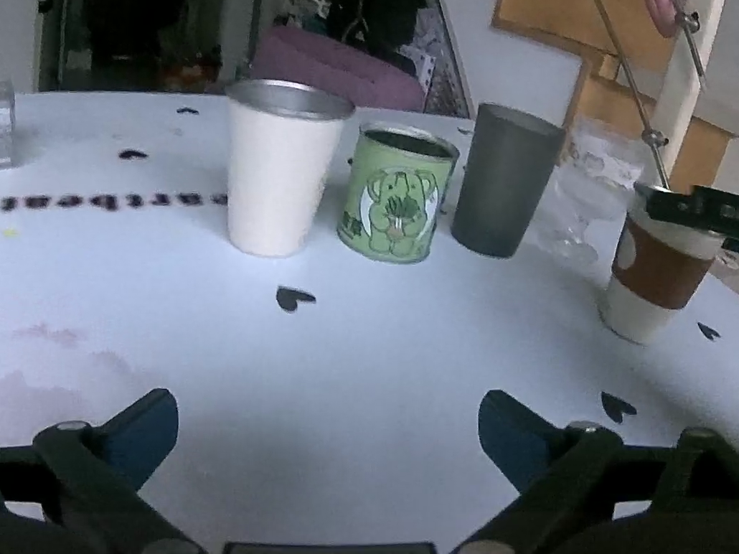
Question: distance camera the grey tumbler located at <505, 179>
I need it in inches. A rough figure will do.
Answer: 15 in.

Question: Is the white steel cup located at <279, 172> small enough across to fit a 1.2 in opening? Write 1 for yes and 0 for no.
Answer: 0

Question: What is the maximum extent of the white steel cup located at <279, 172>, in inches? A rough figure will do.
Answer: 5 in.

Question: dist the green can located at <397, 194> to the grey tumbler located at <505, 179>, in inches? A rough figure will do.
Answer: 4 in.

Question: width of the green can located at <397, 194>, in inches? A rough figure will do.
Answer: 3 in.

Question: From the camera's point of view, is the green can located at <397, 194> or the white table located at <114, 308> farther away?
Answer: The green can.

